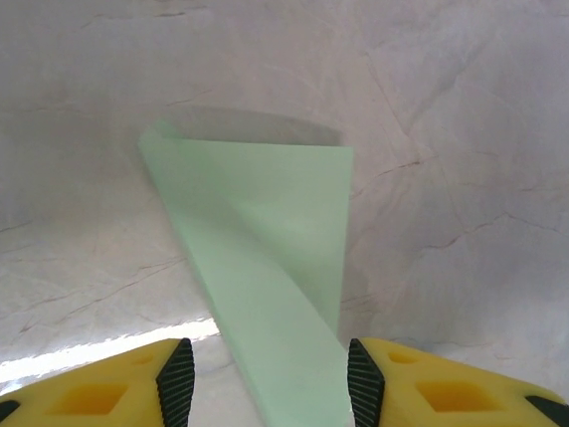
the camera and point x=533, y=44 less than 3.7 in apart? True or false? false
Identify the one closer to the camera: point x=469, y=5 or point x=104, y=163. point x=104, y=163
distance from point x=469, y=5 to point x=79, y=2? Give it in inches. about 6.7 in
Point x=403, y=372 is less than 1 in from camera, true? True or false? false
